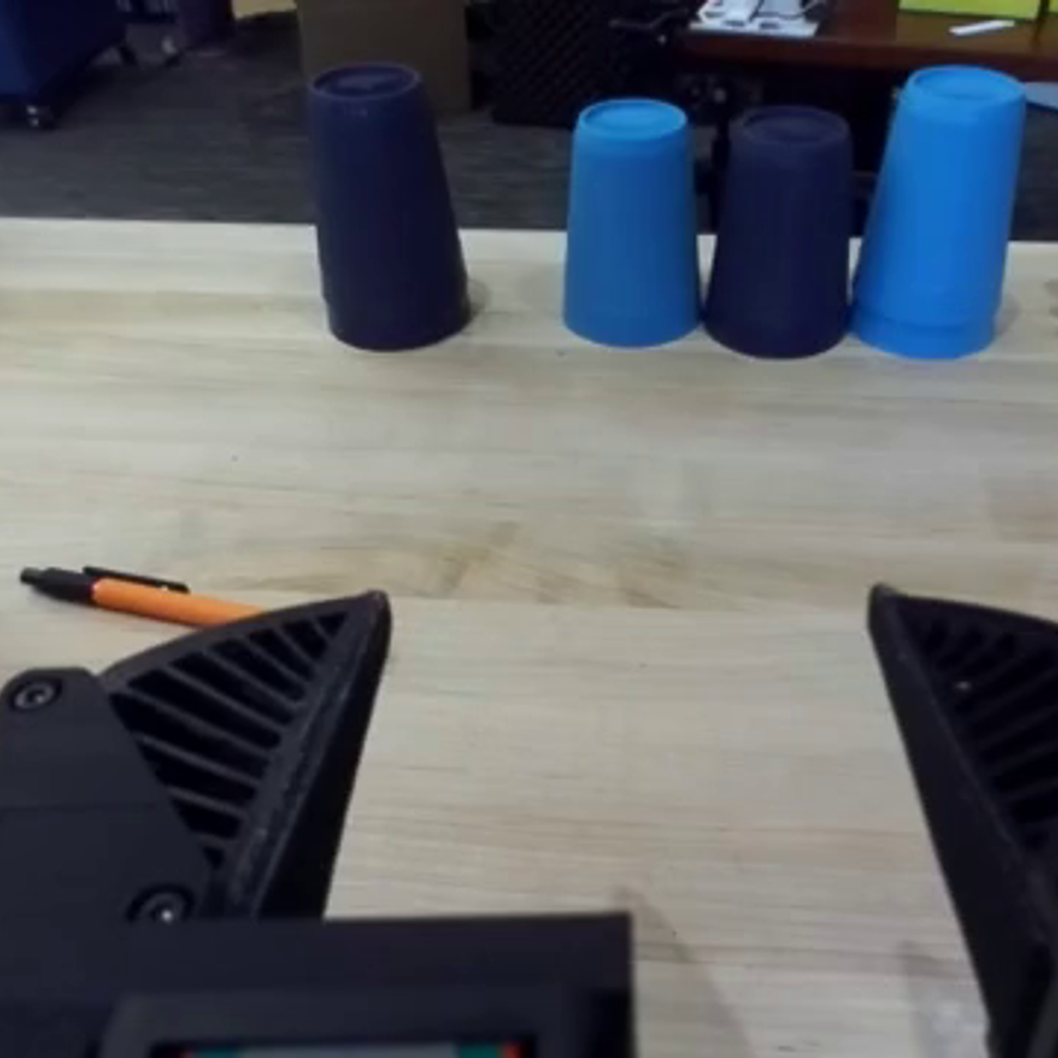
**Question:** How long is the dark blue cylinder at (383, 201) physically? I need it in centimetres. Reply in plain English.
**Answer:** Along its longest axis, the dark blue cylinder at (383, 201) measures 13.1 cm.

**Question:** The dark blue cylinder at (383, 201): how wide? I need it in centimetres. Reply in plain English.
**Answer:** From the image, the width of the dark blue cylinder at (383, 201) is estimated at 6.1 cm.

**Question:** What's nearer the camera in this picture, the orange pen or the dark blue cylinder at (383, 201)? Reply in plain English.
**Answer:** Of the dark blue cylinder at (383, 201) and the orange pen, the one nearer the lens is the orange pen.

